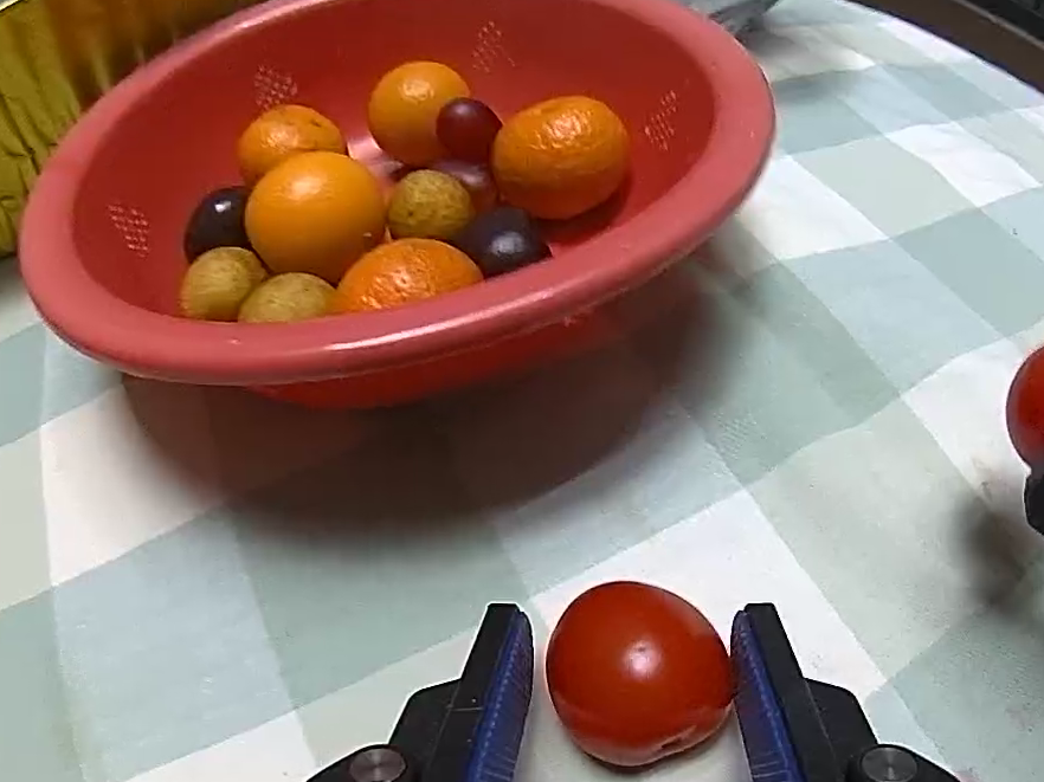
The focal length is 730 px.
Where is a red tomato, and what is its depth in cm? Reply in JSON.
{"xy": [637, 669], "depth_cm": 10.9}
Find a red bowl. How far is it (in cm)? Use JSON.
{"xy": [526, 33], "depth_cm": 21.8}
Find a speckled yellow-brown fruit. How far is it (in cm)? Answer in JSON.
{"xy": [217, 284], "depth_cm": 16.1}
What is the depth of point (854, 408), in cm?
17.7
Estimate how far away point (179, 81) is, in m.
0.177
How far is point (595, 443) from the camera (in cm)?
16.8
